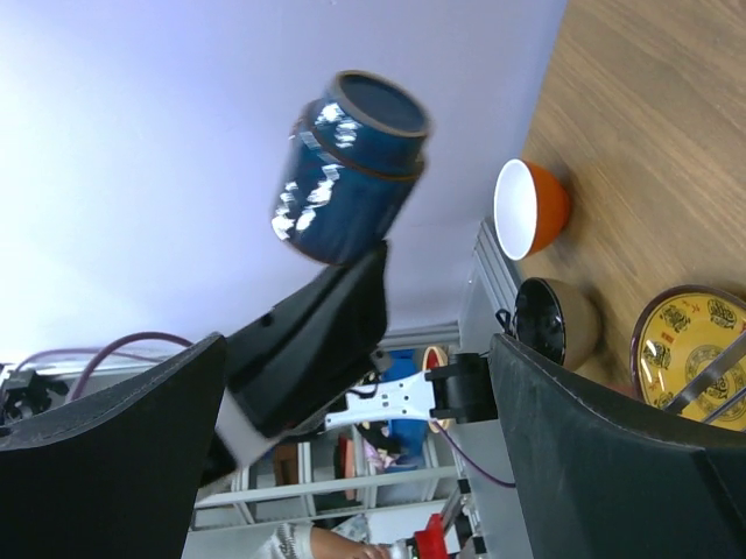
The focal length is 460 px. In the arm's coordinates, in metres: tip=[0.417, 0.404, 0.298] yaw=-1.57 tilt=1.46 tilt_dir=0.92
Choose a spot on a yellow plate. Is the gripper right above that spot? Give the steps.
Yellow plate: pixel (690, 323)
Going straight down, the gripper lands: right of the picture
Error right in the picture ≈ -0.162 m
Error up in the picture ≈ -0.060 m
Picture right, in the arm's axes = (cos(yaw), sin(yaw)) = (cos(-1.57), sin(-1.57)) = (0.001, -1.000)
Picture up, in the arm's axes = (-sin(yaw), cos(yaw)) = (1.000, 0.001)
Move = error right × picture right + error up × picture up = -0.162 × (0.001, -1.000) + (-0.060) × (1.000, 0.001) = (-0.060, 0.162) m
Goal = tip + move = (0.417, 0.404) + (-0.060, 0.162) = (0.357, 0.566) m
Length of the move = √((-0.060)² + 0.162²) = 0.173 m
Lined up (within 0.02 m)? 0.173 ≥ 0.02, so no
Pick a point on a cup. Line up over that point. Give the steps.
Cup: pixel (540, 210)
Going straight down, the gripper lands: right of the picture
Error right in the picture ≈ -0.322 m
Error up in the picture ≈ 0.017 m
Picture right, in the arm's axes = (cos(yaw), sin(yaw)) = (cos(-1.57), sin(-1.57)) = (0.001, -1.000)
Picture up, in the arm's axes = (-sin(yaw), cos(yaw)) = (1.000, 0.001)
Move = error right × picture right + error up × picture up = -0.322 × (0.001, -1.000) + 0.017 × (1.000, 0.001) = (0.017, 0.322) m
Goal = tip + move = (0.417, 0.404) + (0.017, 0.322) = (0.434, 0.726) m
Length of the move = √(0.017² + 0.322²) = 0.322 m
Already lined up (within 0.02 m)? 0.322 ≥ 0.02, so no
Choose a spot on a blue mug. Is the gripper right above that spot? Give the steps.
Blue mug: pixel (338, 206)
Going straight down, the gripper lands: right of the picture
Error right in the picture ≈ -0.076 m
Error up in the picture ≈ 0.039 m
Picture right, in the arm's axes = (cos(yaw), sin(yaw)) = (cos(-1.57), sin(-1.57)) = (0.001, -1.000)
Picture up, in the arm's axes = (-sin(yaw), cos(yaw)) = (1.000, 0.001)
Move = error right × picture right + error up × picture up = -0.076 × (0.001, -1.000) + 0.039 × (1.000, 0.001) = (0.039, 0.076) m
Goal = tip + move = (0.417, 0.404) + (0.039, 0.076) = (0.456, 0.480) m
Length of the move = √(0.039² + 0.076²) = 0.085 m
Lined up (within 0.02 m)? 0.085 ≥ 0.02, so no
